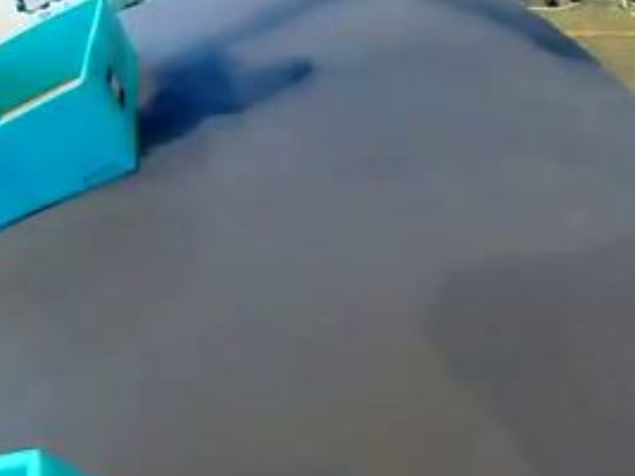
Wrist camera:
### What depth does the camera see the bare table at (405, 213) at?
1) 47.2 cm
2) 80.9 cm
1

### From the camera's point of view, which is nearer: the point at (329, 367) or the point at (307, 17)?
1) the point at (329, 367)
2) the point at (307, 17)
1

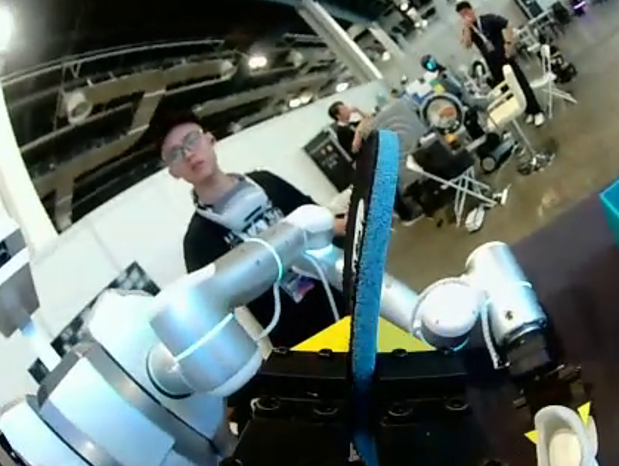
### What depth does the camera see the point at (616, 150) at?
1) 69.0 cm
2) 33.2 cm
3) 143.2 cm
3

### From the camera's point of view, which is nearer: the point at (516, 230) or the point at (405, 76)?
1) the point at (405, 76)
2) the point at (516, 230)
2

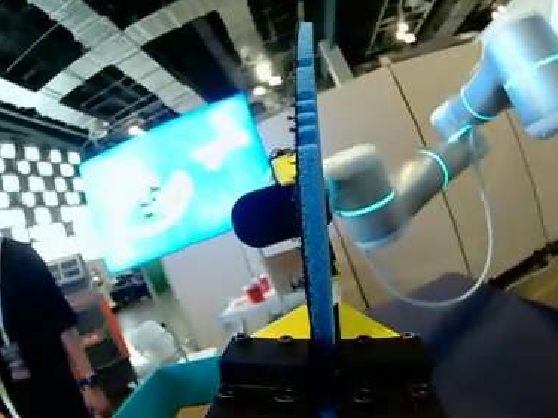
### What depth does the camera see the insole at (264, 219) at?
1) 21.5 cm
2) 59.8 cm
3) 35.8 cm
3

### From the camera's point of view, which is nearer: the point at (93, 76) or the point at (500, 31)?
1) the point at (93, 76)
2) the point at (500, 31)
2

